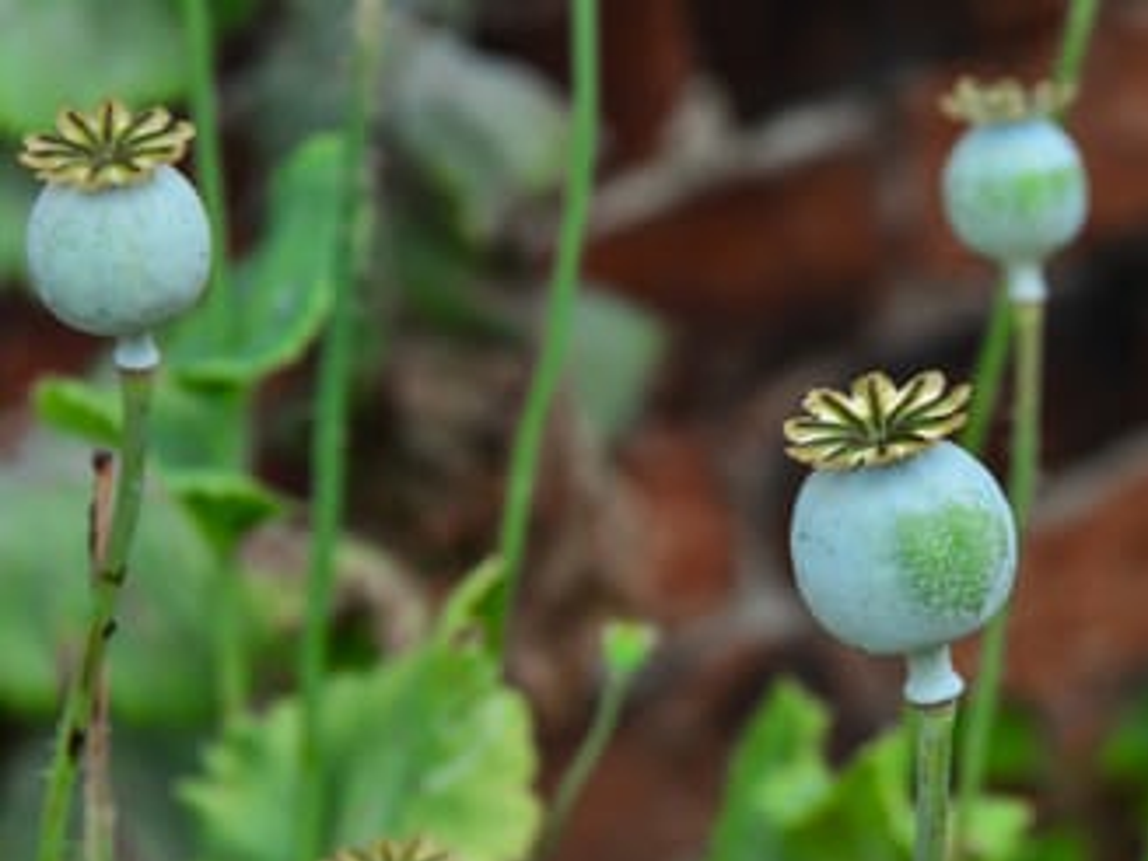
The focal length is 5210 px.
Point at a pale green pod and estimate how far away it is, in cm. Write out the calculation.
Location: (904, 551)
Opposite edges: (796, 568), (1013, 530)
Size in the image = sqrt((1013 - 796)^2 + (568 - 530)^2) = 220 px
Real size ≈ 3.7 cm
Distance = focal length * real size / size in the image = 5210 * 3.7 / 220 = 87.6 cm
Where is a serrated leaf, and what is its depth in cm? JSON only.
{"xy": [376, 789], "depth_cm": 125.2}
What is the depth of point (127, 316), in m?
0.93
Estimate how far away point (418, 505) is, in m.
1.51
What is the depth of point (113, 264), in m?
0.93
